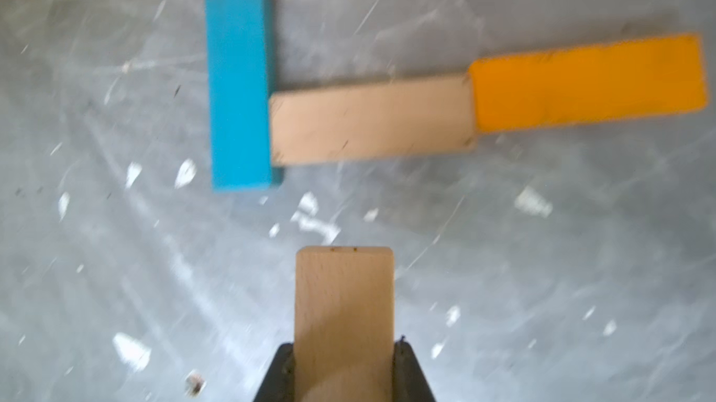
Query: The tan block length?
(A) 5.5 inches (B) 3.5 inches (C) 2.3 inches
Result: (B) 3.5 inches
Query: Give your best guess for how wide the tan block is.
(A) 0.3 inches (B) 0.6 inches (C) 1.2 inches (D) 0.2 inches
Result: (C) 1.2 inches
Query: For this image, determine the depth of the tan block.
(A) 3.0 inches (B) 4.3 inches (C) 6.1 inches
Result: (C) 6.1 inches
